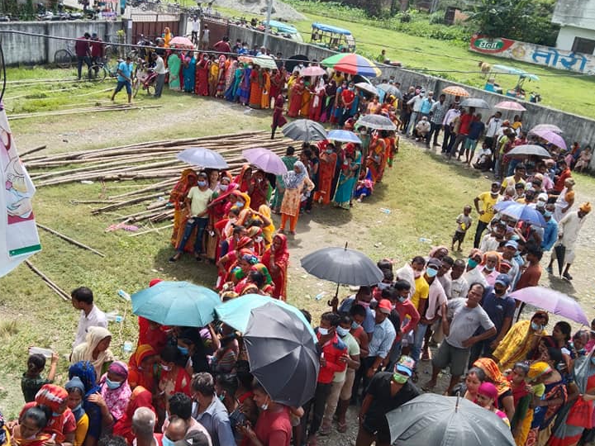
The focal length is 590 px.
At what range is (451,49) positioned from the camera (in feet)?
159

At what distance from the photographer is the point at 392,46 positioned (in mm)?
43920

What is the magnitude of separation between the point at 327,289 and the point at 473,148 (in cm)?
1024

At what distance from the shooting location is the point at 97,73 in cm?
2201

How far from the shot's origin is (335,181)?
13.4 m

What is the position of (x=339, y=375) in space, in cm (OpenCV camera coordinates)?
(43, 158, 606)

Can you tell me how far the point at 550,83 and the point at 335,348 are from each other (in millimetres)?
36945

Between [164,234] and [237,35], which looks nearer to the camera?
[164,234]

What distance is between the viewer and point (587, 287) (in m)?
11.7

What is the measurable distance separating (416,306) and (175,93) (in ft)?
52.7

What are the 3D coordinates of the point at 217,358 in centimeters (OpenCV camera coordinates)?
(-80, 136, 584)

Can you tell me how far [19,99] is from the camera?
17.3 meters

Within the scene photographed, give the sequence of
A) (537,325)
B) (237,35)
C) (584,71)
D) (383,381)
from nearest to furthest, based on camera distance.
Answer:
(383,381) < (537,325) < (237,35) < (584,71)

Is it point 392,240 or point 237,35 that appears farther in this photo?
point 237,35

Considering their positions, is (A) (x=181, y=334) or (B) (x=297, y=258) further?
(B) (x=297, y=258)

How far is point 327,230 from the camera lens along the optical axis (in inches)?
493

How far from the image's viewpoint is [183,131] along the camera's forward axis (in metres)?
16.7

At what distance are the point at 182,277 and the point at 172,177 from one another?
12.4 ft

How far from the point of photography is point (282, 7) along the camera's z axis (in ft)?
175

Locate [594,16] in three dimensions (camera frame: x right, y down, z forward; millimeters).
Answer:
(23908, -16580, 49473)

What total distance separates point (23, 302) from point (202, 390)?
4.63 metres

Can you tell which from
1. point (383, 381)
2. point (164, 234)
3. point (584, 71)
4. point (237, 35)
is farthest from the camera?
point (584, 71)

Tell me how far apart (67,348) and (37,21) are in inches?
773
